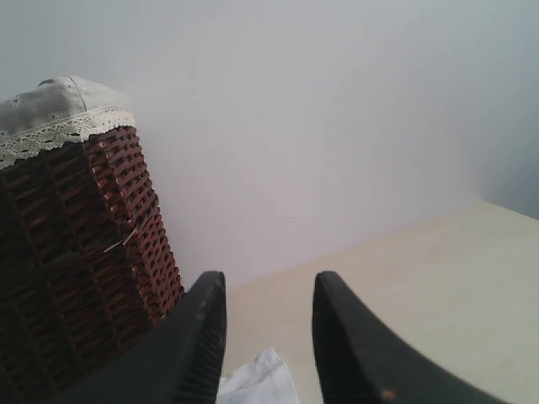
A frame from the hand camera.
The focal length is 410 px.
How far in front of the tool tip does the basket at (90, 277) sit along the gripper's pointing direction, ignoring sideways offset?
about 272 mm
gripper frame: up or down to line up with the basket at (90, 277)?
down
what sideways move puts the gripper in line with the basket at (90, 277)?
left: 180 mm
